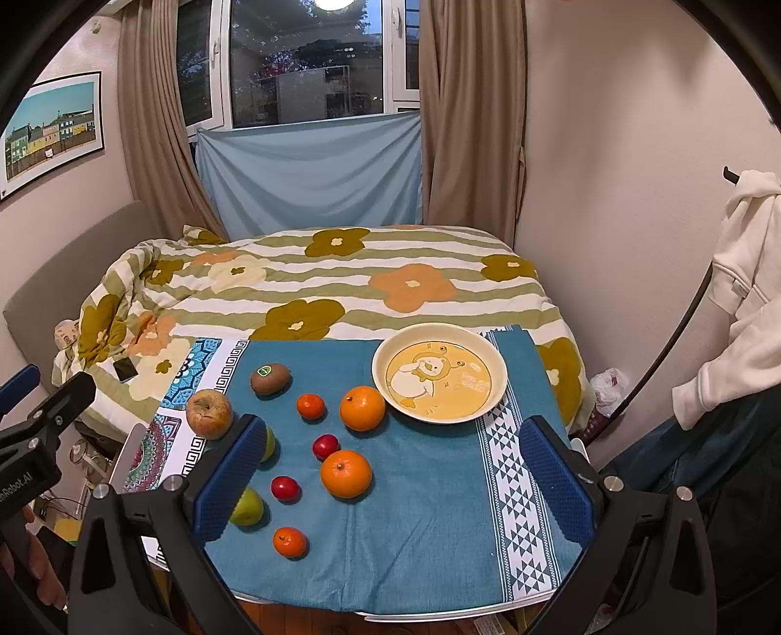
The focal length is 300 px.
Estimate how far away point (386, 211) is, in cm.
161.6
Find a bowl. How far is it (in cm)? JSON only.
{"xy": [493, 364], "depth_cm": 45.1}
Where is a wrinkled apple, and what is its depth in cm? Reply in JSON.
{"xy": [209, 413], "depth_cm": 33.6}
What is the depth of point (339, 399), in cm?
43.1
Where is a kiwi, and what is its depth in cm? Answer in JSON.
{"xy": [271, 377], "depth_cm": 41.9}
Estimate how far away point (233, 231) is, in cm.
158.0
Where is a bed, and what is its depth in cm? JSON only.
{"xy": [342, 274], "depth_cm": 106.3}
